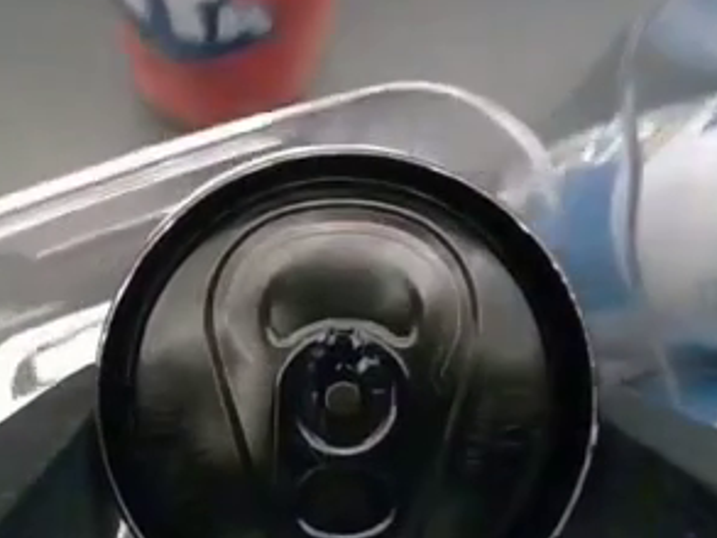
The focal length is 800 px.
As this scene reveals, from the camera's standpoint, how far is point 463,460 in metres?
0.09

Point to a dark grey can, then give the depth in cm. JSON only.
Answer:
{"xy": [348, 382], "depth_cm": 8.9}

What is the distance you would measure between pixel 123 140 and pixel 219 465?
0.651ft

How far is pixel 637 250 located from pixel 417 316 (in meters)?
0.13

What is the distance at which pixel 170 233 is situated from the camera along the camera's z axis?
0.285ft

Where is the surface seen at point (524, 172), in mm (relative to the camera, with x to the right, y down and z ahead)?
(57, -34, 288)

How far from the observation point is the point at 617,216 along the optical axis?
215 millimetres

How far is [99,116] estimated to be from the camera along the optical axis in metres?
0.26

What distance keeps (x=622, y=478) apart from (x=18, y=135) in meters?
0.23

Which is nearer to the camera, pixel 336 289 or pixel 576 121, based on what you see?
pixel 336 289

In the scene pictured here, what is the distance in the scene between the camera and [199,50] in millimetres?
197

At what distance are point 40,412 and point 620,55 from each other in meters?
0.27

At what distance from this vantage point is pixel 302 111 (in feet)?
0.90

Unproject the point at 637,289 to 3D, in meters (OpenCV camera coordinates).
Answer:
(0.071, 0.005, 0.214)

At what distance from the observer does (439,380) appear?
0.09 metres

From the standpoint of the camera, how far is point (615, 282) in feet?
0.73

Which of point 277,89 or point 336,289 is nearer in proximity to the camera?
point 336,289

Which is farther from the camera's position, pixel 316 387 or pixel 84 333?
pixel 84 333
